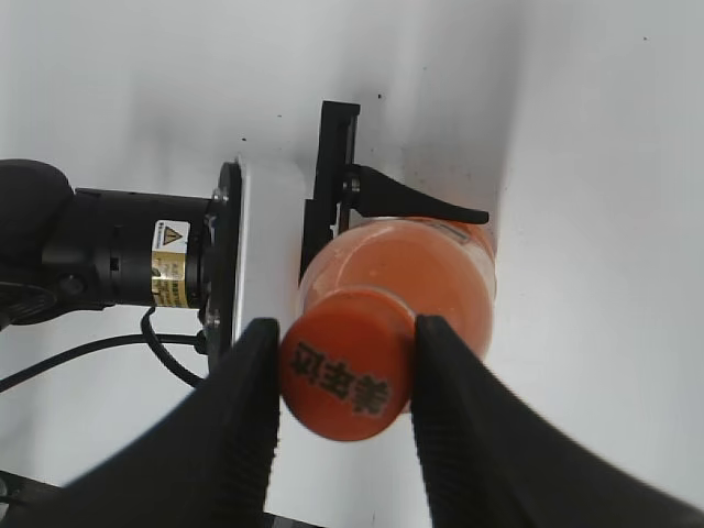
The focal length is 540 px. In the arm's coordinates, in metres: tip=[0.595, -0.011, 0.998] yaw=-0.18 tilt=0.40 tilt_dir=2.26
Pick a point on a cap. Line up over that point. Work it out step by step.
Cap: pixel (347, 377)
Spot straight below the gripper: (349, 357)
Gap right in the picture ~ 0.004 m
Gap up in the picture ~ 0.002 m
Picture right, in the arm's axes = (cos(yaw), sin(yaw)) = (cos(-0.18), sin(-0.18)) = (0.984, -0.179)
Picture up, in the arm's axes = (-sin(yaw), cos(yaw)) = (0.179, 0.984)
Move = gap right * picture right + gap up * picture up = 0.004 * (0.984, -0.179) + 0.002 * (0.179, 0.984) = (0.004, 0.001) m
Target = tip + move = (0.595, -0.011) + (0.004, 0.001) = (0.599, -0.010) m
Distance to move = sqrt(0.004**2 + 0.001**2) = 0.004 m
Lined up to begin with (within 0.02 m)? 0.004 < 0.02, so yes
